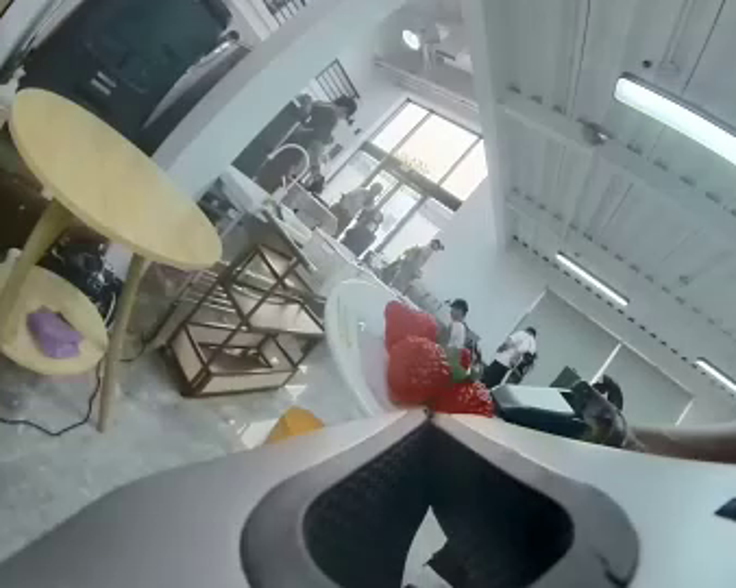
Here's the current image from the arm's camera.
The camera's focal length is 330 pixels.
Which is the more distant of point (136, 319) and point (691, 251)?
point (691, 251)
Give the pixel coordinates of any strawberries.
(421, 353)
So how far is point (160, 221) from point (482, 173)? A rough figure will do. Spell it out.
five hundred twenty-six centimetres
